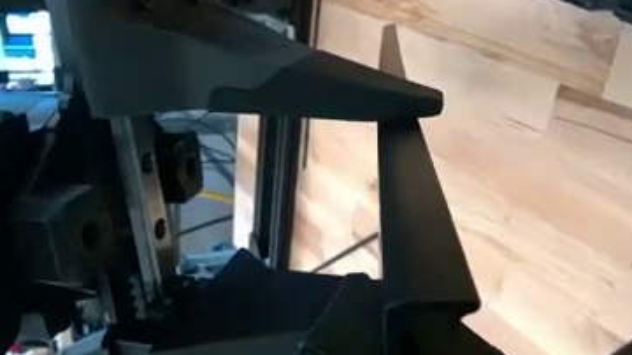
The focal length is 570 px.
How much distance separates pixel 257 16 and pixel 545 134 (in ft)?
1.15

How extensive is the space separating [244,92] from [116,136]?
0.138ft

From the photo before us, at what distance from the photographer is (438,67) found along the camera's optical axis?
1.472 feet

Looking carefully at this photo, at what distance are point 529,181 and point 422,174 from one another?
0.30 m

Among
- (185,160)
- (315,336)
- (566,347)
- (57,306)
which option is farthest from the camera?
(566,347)

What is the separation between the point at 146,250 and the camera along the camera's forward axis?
16.1 centimetres

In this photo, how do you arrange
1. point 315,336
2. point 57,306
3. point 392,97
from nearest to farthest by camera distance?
point 315,336, point 392,97, point 57,306

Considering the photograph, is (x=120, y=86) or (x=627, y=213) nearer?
(x=120, y=86)

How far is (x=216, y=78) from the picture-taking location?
130 mm

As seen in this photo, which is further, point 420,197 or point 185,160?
point 185,160

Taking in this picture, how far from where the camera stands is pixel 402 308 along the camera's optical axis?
0.272 ft

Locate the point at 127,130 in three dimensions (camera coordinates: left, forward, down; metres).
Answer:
(0.049, 0.149, -0.012)

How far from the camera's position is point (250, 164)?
807mm

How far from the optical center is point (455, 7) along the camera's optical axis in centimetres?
42.6

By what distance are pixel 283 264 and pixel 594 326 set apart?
0.44 m

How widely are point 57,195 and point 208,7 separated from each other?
0.201ft

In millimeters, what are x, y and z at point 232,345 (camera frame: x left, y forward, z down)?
(22, 149, 44)

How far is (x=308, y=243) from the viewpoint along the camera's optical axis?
68.5 cm

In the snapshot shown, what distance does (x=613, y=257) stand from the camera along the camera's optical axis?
0.33m

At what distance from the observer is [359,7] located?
534mm

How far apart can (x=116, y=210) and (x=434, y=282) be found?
101mm

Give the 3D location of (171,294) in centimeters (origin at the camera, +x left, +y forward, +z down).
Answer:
(4.3, 17.0, 3.5)

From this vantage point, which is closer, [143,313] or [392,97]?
[392,97]
